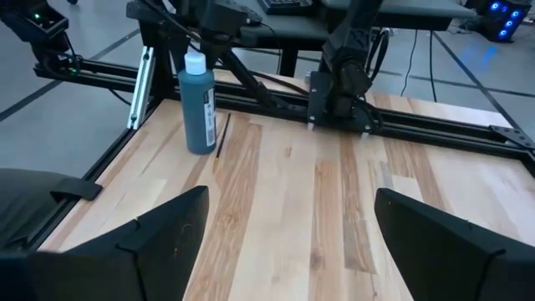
Input: For a two-finger grasp, how wide is the grey-blue squeeze bottle, in centimeters? A rough figure will do.
Output: 5
Input: Distance of the grey-blue squeeze bottle from the lens, in centimeters? A rough figure will do.
Output: 37
